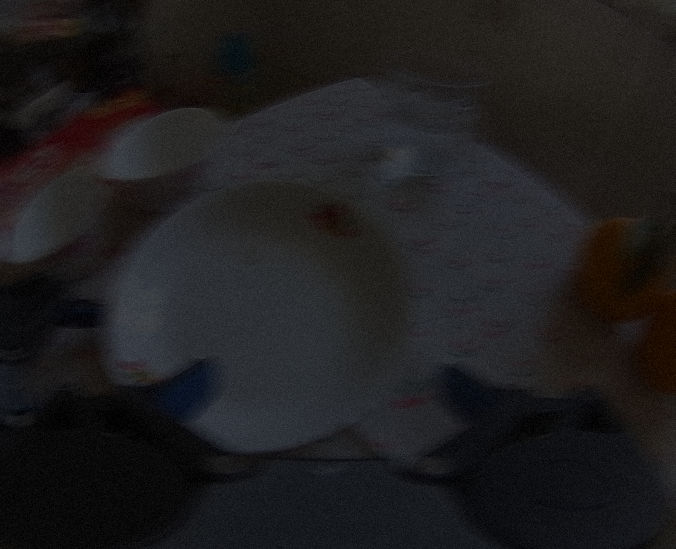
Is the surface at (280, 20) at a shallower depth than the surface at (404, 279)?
No.

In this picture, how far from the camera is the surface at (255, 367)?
0.197 meters.

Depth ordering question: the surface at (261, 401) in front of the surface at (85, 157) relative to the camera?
Yes.

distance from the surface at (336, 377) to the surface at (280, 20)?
1.749 meters.

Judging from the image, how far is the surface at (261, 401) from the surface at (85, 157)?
0.450 meters.

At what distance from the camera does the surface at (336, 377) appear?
0.191 meters.

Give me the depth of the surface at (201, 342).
0.205 meters.

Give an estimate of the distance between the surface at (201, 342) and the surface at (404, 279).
0.130 meters.

